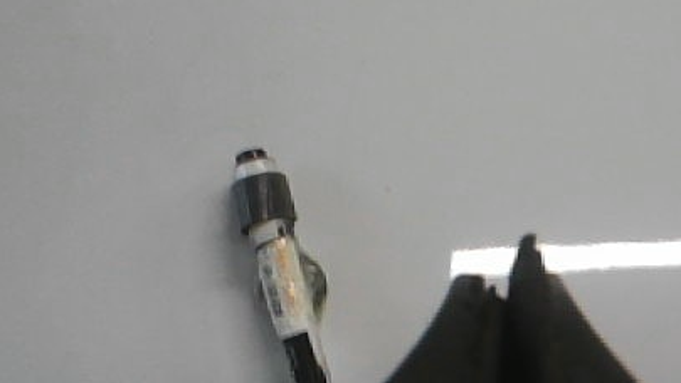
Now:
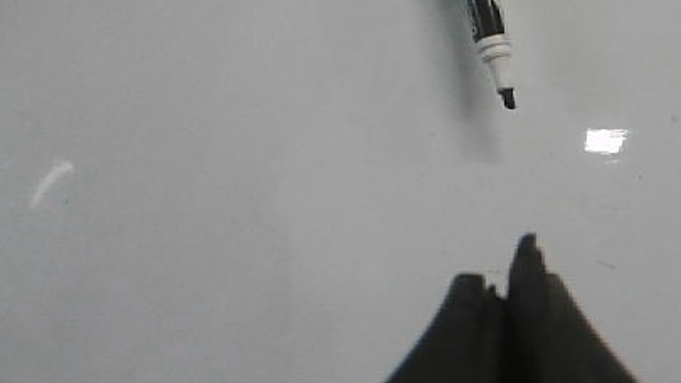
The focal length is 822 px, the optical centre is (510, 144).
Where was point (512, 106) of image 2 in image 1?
out of view
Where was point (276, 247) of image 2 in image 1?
out of view
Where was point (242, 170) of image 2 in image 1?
out of view
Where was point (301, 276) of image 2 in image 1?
out of view
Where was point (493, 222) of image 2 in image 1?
out of view
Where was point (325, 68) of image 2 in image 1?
out of view
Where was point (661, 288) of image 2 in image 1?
out of view
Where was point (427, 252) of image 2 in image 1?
out of view
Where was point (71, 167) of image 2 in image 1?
out of view
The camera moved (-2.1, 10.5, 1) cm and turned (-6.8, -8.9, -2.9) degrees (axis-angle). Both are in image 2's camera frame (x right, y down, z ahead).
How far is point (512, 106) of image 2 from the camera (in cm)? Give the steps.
Match in image 1: out of view, so can't triangulate
Depth by eye ≈ 35.0 cm
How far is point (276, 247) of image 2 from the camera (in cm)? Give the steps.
Match in image 1: out of view, so can't triangulate
Depth by eye ≈ 35.5 cm
